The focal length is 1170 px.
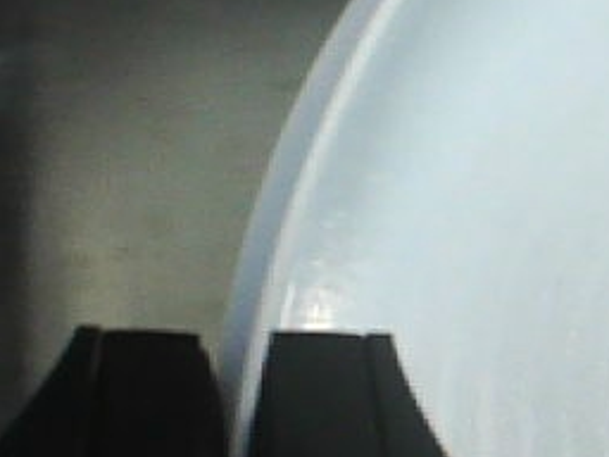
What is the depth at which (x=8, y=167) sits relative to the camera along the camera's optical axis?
8.84 inches

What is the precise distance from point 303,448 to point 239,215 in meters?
0.122

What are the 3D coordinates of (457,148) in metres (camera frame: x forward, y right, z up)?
(0.151, 0.019, 0.010)

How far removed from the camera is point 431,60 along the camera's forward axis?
0.476ft

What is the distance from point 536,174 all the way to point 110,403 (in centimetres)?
7.5

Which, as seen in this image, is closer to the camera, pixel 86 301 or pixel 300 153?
pixel 300 153

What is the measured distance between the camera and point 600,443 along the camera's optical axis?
171mm

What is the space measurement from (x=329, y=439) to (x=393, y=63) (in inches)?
2.18

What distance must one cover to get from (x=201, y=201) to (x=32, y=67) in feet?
0.134

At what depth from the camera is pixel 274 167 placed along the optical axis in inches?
5.26

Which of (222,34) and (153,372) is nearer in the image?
(153,372)

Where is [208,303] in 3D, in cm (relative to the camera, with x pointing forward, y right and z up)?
(22.2, -1.8, -1.4)

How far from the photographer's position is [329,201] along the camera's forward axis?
14.2 cm

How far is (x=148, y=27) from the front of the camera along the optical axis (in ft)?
0.697

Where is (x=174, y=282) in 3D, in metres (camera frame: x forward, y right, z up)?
(0.219, -0.024, -0.010)

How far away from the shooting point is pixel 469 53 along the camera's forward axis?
0.487 ft

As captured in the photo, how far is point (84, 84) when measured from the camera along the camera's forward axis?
21.5 cm

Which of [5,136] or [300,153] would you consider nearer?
[300,153]

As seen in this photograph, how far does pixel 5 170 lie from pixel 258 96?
5.2 cm

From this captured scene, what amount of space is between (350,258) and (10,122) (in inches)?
3.97

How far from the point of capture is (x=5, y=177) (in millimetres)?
225
